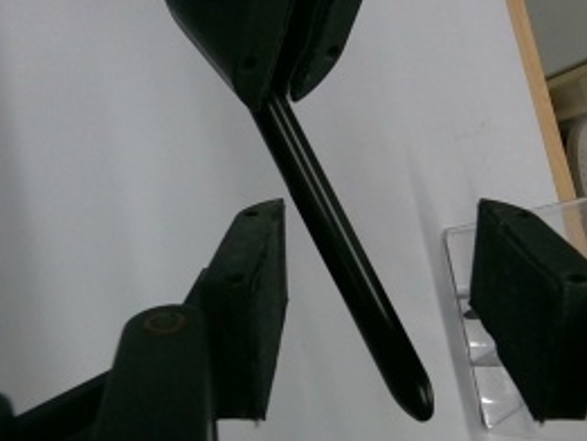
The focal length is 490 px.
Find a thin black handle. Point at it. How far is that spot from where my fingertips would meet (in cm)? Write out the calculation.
Where the fingertips would meet: at (376, 237), depth: about 11.2 cm
Thin black handle: at (309, 183), depth: about 9.0 cm
Ahead = object depth - fingertip depth = 9.0 - 11.2 = -2.2 cm
Right of the fingertips: about -1.4 cm
Down from the fingertips: about -1.1 cm
Straight-line distance = sqrt(ahead^2 + right^2 + down^2) = sqrt((-2.2)^2 + (-1.4)^2 + (-1.1)^2) = 2.8 cm
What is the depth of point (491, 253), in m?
0.09
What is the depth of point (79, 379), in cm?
16.1
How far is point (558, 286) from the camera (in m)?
0.07
